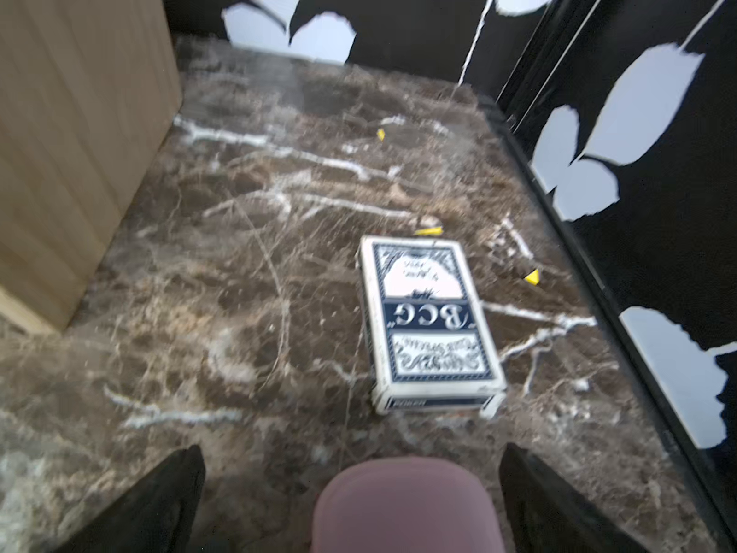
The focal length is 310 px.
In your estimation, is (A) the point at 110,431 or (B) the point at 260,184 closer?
(A) the point at 110,431

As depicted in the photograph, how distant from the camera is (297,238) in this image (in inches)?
7.94

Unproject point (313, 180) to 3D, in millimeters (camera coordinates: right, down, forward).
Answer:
(-42, -68, 235)

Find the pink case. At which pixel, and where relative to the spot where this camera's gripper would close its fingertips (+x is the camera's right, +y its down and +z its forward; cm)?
(408, 508), offset (2.2, 3.4, 3.0)

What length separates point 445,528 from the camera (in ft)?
0.404

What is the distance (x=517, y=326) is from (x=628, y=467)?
0.085 meters

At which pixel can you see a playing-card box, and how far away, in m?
[426,325], 0.168 m

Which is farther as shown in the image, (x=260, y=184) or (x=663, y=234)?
(x=663, y=234)

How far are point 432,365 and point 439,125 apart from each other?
252 mm

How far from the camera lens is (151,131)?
8.04 inches

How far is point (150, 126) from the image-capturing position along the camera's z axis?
20.2cm

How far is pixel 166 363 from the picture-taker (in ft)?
0.464

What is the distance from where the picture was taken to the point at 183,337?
150 mm

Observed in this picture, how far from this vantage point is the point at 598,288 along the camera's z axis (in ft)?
1.055

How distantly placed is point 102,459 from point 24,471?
0.026 metres

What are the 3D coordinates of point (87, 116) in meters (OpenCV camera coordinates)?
(-0.141, -0.075, 0.147)

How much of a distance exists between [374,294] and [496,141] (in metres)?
0.251

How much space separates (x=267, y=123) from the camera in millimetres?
259

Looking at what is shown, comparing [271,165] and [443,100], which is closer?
[271,165]
